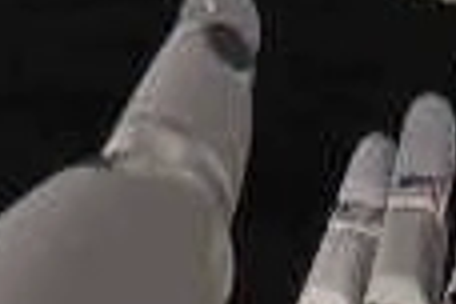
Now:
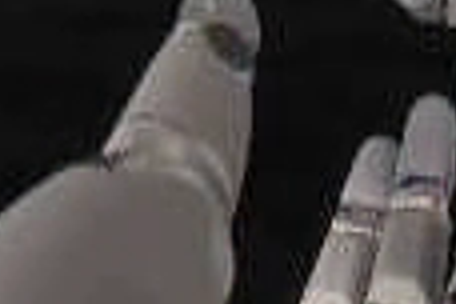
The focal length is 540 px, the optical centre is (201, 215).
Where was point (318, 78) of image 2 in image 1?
[353, 92]
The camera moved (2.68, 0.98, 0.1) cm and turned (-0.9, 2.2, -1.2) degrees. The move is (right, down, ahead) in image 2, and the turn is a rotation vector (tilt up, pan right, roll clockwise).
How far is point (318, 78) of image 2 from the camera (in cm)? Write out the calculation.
Same point in image 1: (353, 92)
Lens distortion: too large to triangulate
Depth: about 80.8 cm
